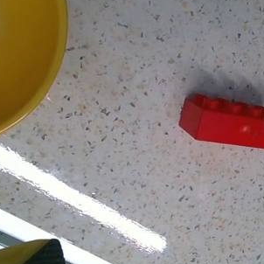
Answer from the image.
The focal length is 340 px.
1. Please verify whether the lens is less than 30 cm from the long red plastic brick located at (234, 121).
yes
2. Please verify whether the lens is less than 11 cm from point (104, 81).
no
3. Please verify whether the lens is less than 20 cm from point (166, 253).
no
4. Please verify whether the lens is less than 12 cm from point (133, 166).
no
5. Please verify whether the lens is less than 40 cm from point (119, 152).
yes
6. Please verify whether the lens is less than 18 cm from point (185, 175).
no
